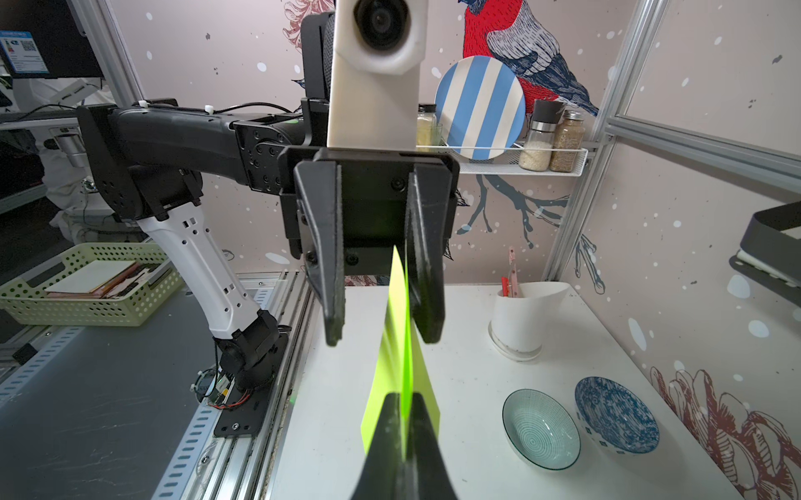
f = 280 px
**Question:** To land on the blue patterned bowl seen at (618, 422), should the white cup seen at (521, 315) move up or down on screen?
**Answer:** down

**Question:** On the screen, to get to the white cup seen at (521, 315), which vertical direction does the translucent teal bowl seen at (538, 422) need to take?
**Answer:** up

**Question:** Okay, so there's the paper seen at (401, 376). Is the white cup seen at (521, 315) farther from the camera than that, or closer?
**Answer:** farther

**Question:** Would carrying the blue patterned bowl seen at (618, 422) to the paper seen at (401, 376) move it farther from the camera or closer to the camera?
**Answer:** closer

